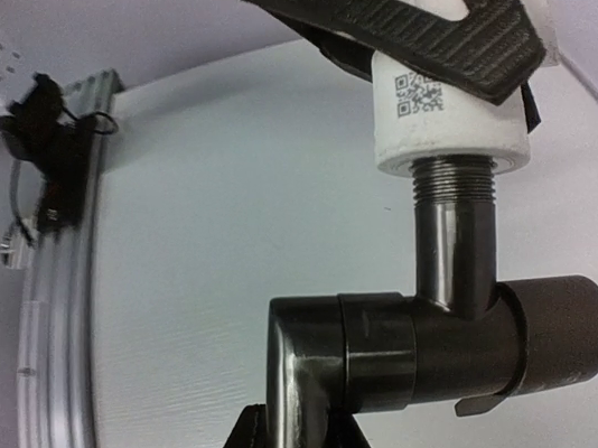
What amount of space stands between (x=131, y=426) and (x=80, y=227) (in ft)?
0.80

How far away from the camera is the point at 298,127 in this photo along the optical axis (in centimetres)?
46.3

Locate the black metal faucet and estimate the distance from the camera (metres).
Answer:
(447, 343), 0.073 metres

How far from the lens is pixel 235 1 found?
50.9cm

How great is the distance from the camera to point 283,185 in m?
0.42

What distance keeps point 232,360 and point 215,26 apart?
1.582 feet

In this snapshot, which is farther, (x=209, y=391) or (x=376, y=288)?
(x=376, y=288)

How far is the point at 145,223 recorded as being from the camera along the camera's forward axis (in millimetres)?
418

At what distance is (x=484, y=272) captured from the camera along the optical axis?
0.07m

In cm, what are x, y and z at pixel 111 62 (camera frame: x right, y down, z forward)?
(-30.8, -26.7, 54.7)

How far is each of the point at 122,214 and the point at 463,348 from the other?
0.44 metres

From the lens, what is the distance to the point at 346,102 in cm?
47.6

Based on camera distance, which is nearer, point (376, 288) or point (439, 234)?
point (439, 234)

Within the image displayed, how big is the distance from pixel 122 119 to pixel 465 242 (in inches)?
22.31

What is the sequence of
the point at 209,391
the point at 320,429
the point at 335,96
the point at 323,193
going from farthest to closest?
the point at 335,96 → the point at 323,193 → the point at 209,391 → the point at 320,429

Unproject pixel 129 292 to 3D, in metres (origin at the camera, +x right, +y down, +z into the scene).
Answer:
(-0.178, 0.072, 0.375)

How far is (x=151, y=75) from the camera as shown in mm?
587

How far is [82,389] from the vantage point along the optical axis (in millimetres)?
317

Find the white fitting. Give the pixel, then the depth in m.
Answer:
[449,124], 0.071 m
